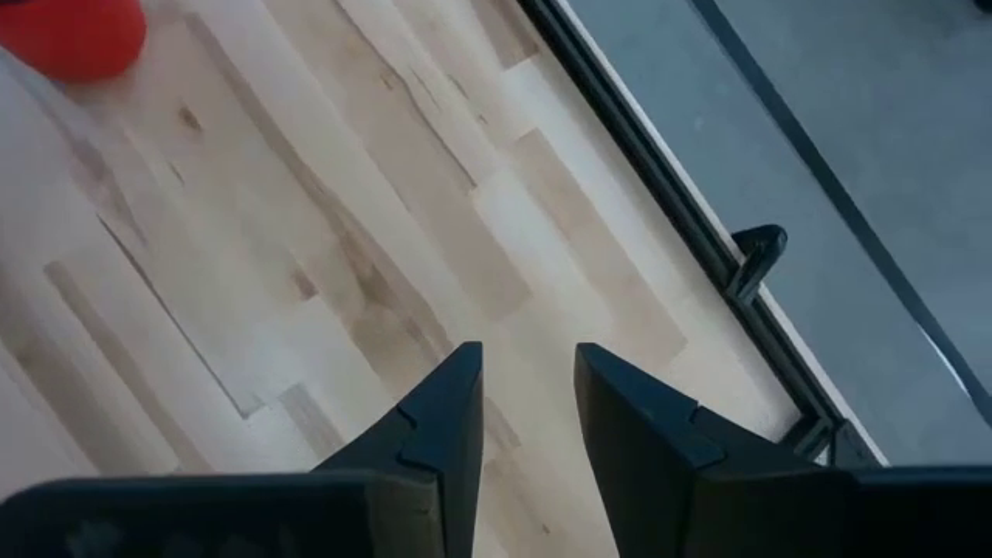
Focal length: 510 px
The gap from the gripper tips to the red cup is around 36.0 cm.
